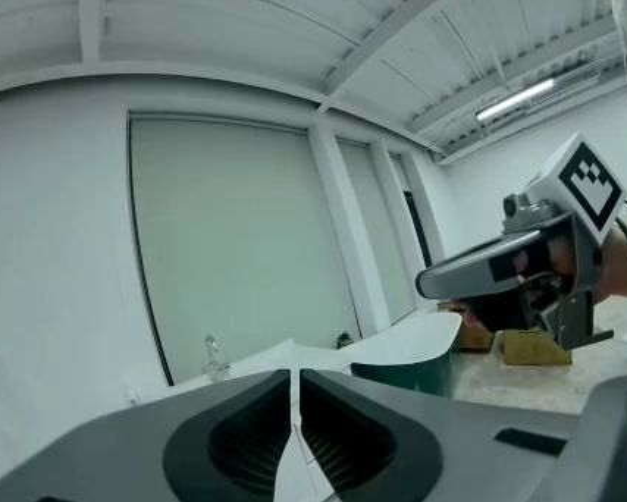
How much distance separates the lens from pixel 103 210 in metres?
0.85

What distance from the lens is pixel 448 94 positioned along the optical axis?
2.51 m

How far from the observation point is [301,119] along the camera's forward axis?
6.493 ft

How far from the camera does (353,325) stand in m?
1.91

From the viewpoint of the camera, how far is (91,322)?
2.309 ft

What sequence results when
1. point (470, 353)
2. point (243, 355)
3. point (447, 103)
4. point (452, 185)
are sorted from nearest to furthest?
point (243, 355) → point (470, 353) → point (447, 103) → point (452, 185)

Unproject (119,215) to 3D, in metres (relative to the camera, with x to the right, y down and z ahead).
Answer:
(-0.985, -0.202, 0.897)

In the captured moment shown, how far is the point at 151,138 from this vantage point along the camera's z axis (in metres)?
1.22

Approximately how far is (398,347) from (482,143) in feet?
14.72

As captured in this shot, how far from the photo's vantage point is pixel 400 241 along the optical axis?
270.1 cm

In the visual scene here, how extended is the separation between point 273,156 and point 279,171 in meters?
0.15

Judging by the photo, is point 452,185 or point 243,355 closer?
point 243,355

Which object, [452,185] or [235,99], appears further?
[452,185]

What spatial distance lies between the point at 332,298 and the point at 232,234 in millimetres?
963

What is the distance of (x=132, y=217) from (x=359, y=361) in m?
1.50

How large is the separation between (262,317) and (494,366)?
204.7 centimetres

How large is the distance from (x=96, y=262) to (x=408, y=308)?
9.390 feet

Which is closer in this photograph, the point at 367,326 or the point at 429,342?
the point at 429,342

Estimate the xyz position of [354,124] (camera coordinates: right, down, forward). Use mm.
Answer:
(506, -1529, 2485)

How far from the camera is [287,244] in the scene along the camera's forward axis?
1.69m

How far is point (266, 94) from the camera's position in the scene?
172.4 centimetres

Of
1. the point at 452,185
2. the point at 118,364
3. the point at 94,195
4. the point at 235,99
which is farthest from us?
the point at 452,185

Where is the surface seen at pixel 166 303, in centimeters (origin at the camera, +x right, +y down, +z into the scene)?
(-81.6, 28.4, 106.1)
